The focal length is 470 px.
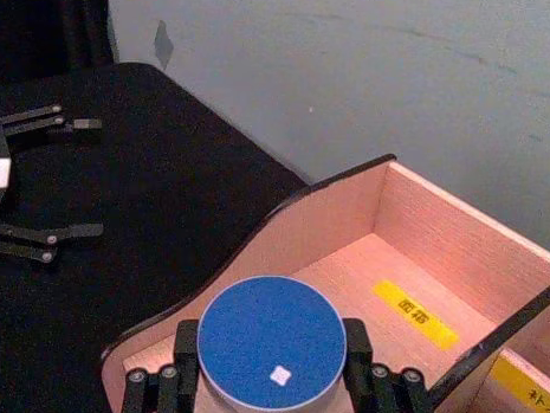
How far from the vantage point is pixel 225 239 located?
42.0cm

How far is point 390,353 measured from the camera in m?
0.236

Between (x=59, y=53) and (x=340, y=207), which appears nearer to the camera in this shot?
(x=340, y=207)

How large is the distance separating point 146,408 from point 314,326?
56mm

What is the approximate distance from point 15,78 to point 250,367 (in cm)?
81.2

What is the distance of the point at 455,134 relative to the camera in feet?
1.096

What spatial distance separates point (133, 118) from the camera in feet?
1.945

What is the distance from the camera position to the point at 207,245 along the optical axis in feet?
1.354

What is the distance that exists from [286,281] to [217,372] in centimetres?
3.8

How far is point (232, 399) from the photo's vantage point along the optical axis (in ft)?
0.452

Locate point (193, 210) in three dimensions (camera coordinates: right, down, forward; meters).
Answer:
(-0.080, 0.003, 0.451)

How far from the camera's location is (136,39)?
765 mm

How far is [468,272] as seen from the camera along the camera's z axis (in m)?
0.254

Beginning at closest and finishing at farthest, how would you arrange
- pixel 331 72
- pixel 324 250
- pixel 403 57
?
pixel 324 250
pixel 403 57
pixel 331 72

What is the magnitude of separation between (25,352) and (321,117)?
1.036 ft

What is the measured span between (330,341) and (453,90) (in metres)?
0.237

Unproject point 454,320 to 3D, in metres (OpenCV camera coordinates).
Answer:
(0.095, 0.060, 0.254)

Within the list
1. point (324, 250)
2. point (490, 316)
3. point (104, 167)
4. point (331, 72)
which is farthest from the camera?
point (104, 167)

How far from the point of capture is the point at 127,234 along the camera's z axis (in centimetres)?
41.6

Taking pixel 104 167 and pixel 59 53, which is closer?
pixel 104 167

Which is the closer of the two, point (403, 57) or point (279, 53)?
point (403, 57)

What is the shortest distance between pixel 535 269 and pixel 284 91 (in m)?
0.320

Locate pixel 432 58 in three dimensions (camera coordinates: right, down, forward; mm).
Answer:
(109, -103, 327)
